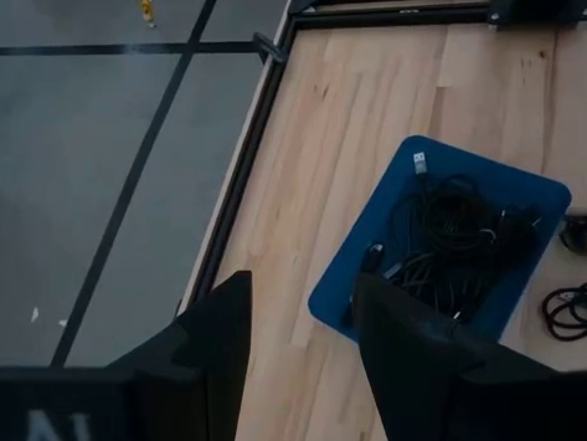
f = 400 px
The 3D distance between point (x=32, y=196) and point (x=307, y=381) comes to 2.128 meters.
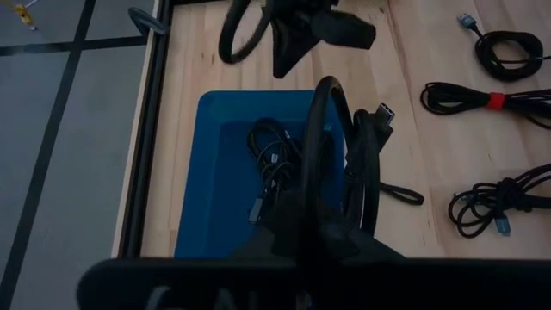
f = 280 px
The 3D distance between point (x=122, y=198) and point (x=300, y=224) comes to 0.388 meters.
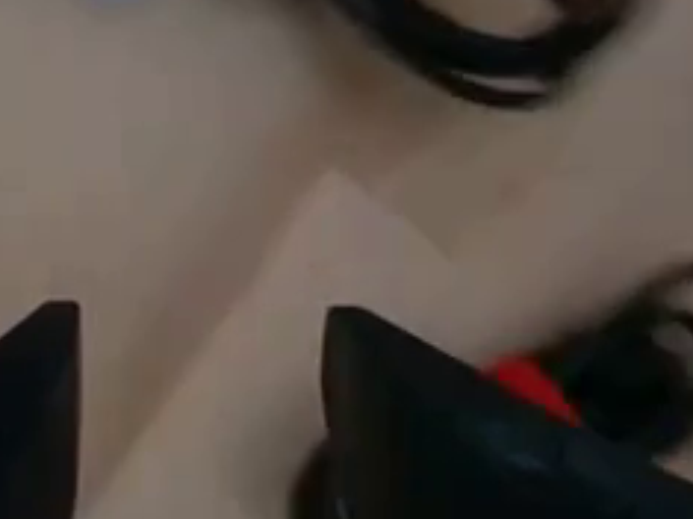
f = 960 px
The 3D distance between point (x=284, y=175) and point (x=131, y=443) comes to 0.073 meters.
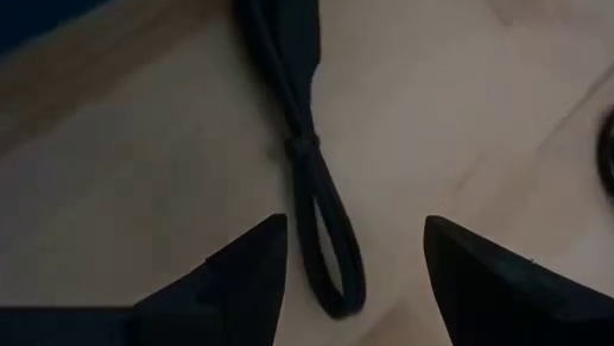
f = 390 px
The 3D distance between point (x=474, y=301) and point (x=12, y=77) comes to 0.125 meters.
